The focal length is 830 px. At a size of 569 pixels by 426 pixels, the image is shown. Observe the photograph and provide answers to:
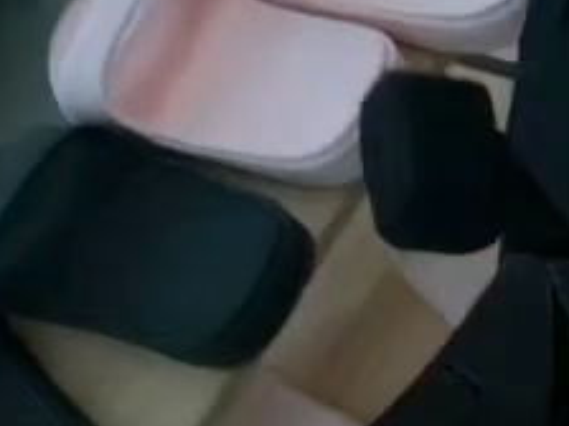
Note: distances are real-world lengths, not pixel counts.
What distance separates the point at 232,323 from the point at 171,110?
0.414ft

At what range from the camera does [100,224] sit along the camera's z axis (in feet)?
1.435

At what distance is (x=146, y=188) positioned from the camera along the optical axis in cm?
42.7

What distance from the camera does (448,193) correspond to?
245 millimetres

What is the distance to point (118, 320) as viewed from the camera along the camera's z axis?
0.406m

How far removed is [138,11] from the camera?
440 millimetres

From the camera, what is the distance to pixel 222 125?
409mm

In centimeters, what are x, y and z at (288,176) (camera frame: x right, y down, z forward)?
(0.3, -1.7, 38.3)

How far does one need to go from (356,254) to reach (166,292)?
185 mm

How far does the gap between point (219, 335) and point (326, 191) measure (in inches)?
3.13

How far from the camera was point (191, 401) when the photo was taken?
392 mm

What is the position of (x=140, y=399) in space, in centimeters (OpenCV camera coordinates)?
(-6.3, 8.5, 40.7)

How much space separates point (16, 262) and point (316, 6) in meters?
0.199

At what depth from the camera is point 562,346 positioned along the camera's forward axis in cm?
8.3

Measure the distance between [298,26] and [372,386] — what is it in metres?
0.219

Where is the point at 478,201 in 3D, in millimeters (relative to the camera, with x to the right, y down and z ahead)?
(59, -3, 244)

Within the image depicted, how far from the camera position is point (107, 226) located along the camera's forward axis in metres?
0.435

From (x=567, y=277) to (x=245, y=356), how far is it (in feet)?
0.945
